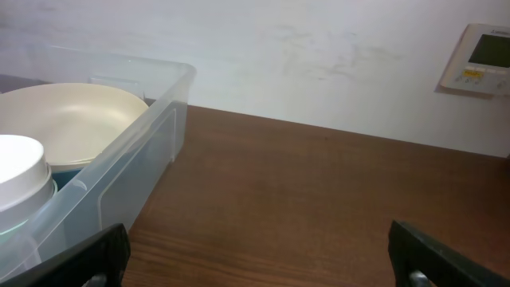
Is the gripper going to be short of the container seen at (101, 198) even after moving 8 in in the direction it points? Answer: no
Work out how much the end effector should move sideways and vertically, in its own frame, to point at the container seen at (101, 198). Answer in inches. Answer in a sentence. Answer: You'd move 4.7 in to the left and 2.1 in down.
